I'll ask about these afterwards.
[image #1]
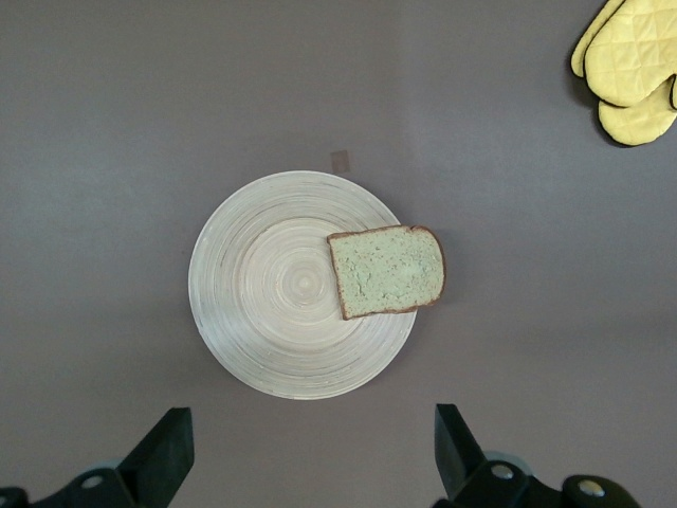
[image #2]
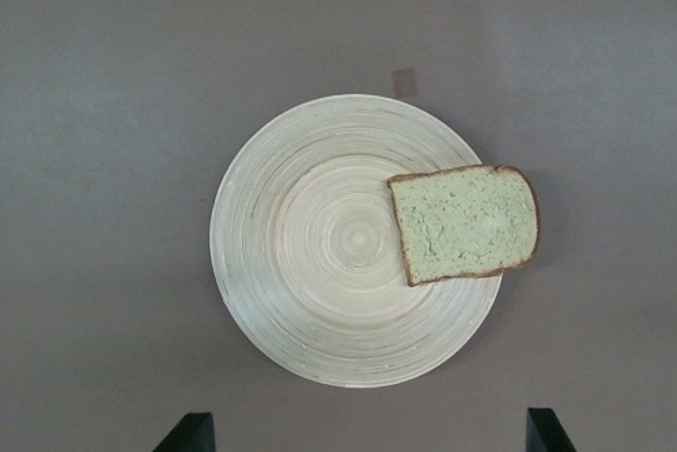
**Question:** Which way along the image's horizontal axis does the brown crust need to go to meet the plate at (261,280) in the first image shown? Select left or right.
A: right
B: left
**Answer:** B

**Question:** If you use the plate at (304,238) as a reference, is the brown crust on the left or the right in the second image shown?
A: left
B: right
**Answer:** B

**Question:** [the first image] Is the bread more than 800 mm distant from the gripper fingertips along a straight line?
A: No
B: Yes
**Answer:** A

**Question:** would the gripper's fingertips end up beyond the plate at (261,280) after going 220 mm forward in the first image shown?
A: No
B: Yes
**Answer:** A

